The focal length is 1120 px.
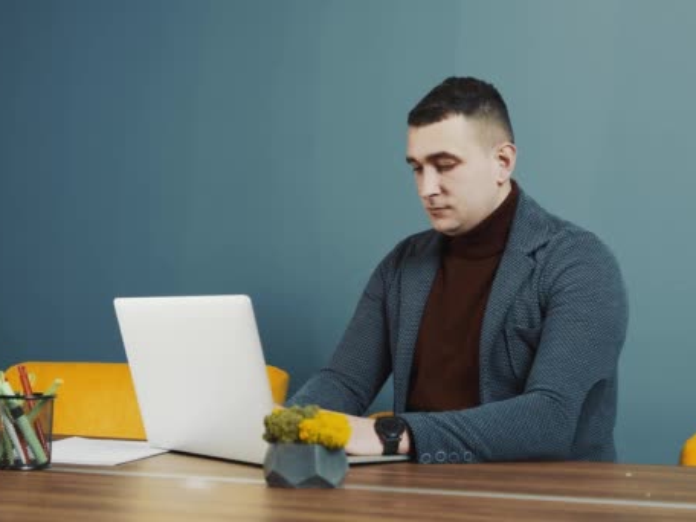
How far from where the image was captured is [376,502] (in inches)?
55.5

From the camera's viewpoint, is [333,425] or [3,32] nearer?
[333,425]

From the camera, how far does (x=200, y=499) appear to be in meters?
1.43

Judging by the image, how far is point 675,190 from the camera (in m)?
2.75

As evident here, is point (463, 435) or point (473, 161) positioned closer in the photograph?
point (463, 435)

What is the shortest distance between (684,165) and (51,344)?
1.91 metres

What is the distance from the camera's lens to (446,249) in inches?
102

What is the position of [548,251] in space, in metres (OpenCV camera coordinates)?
(0.41, -0.02, 2.32)

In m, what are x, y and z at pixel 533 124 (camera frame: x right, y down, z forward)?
(0.47, -0.35, 2.87)

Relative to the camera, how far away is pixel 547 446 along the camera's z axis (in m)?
1.96

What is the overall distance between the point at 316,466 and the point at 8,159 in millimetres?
2309

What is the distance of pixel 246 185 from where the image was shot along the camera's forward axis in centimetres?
319

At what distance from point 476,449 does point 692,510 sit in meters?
0.51

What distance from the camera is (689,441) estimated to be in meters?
2.27

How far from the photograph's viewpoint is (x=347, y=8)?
308 centimetres

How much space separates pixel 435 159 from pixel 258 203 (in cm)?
89

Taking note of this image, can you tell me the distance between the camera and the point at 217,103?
3236 millimetres

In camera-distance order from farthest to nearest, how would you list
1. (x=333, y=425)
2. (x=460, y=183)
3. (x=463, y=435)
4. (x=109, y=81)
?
(x=109, y=81), (x=460, y=183), (x=463, y=435), (x=333, y=425)

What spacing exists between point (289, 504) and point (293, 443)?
0.14 metres

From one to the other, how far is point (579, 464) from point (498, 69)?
134 centimetres

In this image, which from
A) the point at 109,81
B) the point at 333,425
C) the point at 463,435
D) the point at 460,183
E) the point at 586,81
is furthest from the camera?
the point at 109,81

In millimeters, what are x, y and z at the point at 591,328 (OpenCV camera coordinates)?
(461, 129, 2129)
